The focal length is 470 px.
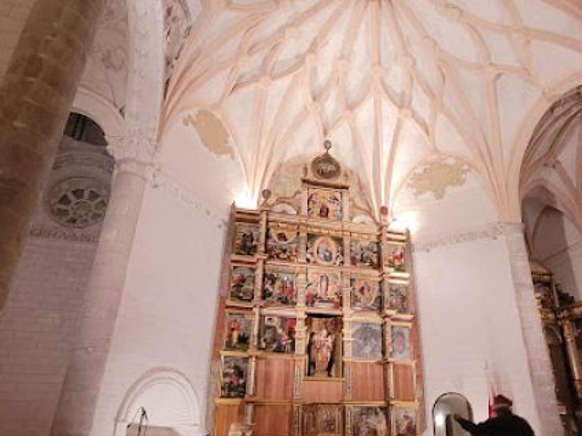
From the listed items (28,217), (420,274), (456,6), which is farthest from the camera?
(420,274)

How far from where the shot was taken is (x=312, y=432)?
36.6 ft

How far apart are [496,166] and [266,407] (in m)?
9.10

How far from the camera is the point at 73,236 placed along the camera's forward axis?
11951 mm

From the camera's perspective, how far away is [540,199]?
1580cm

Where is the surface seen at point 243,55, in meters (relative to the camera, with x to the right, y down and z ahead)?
(-1.13, -4.22, 12.35)

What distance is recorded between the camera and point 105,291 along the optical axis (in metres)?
8.98

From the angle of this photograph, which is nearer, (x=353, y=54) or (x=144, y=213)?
(x=144, y=213)

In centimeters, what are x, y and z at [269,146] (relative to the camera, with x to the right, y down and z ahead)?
(-53, -214, 1402)

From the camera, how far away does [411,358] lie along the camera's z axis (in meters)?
12.4

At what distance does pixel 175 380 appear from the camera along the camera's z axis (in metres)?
10.3

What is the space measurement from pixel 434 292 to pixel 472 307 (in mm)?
1190

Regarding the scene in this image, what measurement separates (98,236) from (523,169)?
12.4 metres

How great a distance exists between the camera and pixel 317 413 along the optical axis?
11.4m

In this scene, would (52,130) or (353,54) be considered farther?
(353,54)

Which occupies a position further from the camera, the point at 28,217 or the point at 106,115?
the point at 106,115

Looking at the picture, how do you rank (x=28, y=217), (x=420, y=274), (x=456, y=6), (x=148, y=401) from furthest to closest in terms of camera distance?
1. (x=420, y=274)
2. (x=456, y=6)
3. (x=148, y=401)
4. (x=28, y=217)

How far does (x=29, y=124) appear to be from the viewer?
3870 millimetres

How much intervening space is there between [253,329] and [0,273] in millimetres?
8701

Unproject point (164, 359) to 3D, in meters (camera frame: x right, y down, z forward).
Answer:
(-2.51, 2.91, 10.09)

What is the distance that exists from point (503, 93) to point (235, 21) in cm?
759

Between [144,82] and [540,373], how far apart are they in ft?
36.9

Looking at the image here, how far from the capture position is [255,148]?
1388 centimetres
